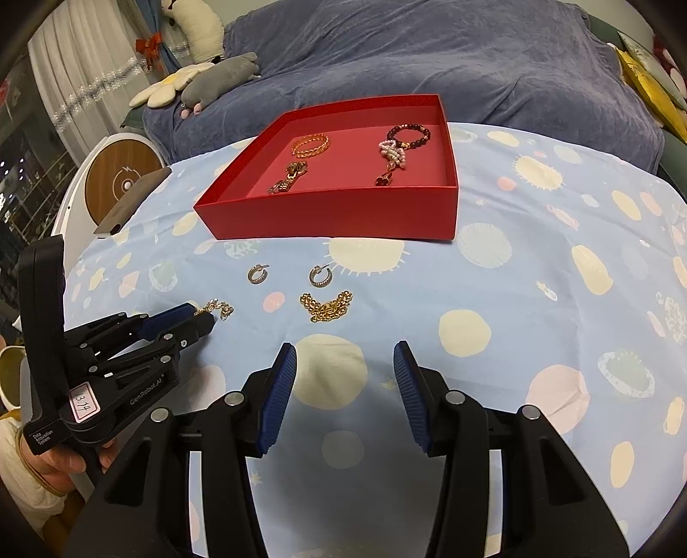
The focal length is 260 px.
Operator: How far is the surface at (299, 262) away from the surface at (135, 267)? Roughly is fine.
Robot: 26 centimetres
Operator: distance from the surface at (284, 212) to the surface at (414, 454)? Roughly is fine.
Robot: 20 centimetres
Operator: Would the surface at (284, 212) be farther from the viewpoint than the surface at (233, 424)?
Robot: Yes
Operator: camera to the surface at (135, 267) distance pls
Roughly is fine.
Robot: 28 centimetres
